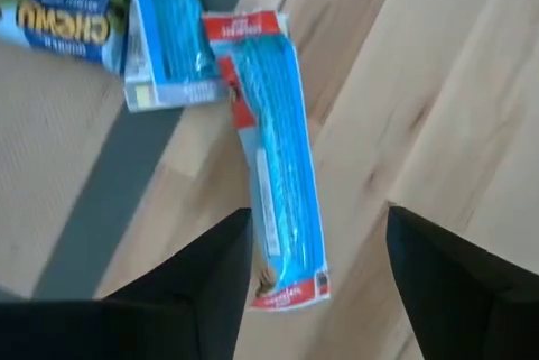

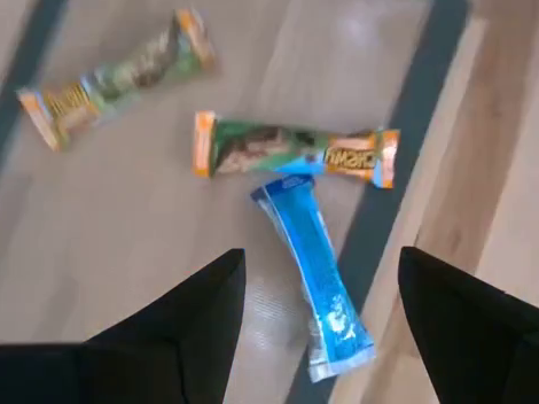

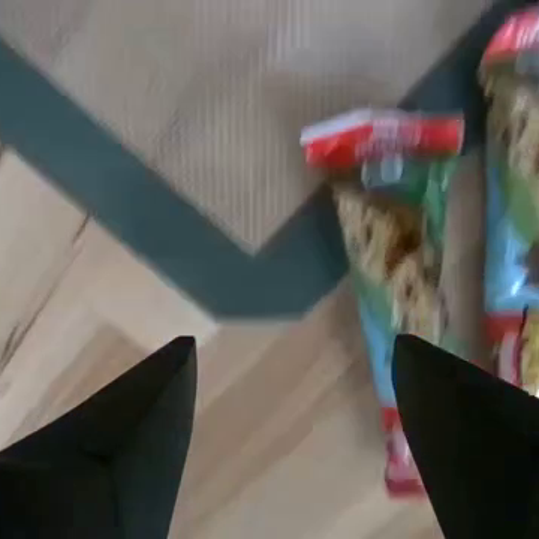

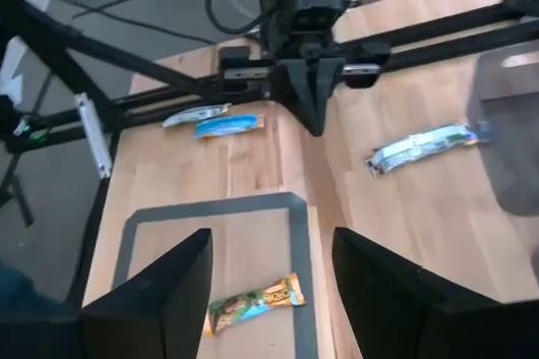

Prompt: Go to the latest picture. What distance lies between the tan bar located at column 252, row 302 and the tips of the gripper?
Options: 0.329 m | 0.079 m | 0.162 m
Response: 0.329 m

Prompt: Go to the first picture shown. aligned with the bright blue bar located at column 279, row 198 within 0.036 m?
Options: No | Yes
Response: Yes

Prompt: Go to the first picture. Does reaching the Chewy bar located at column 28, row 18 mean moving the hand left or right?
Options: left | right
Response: left

